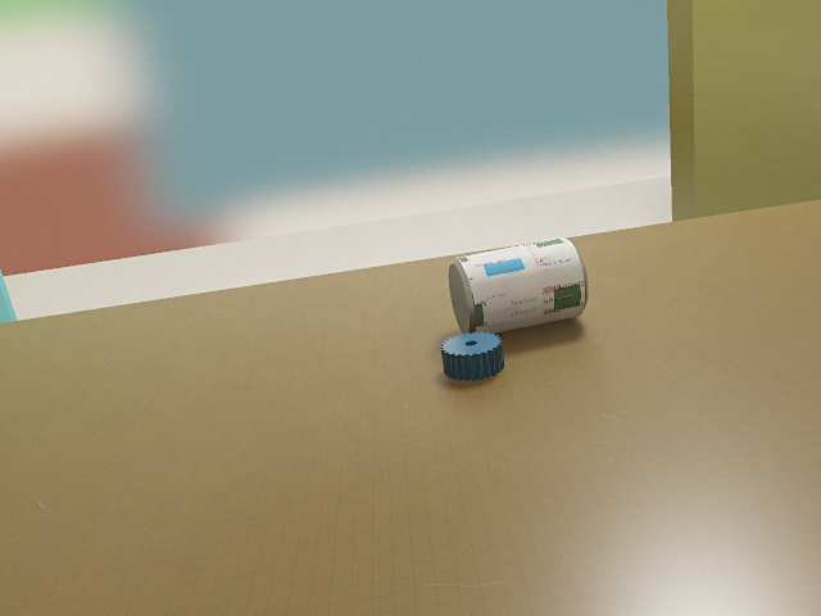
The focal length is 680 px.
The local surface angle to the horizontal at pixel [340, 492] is 0°.
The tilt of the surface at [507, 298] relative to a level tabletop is 83°.
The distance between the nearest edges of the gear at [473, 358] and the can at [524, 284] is 0.6 inches.
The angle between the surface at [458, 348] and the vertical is 89°.
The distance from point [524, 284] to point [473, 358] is 3.7 inches.
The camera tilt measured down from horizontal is 18°.
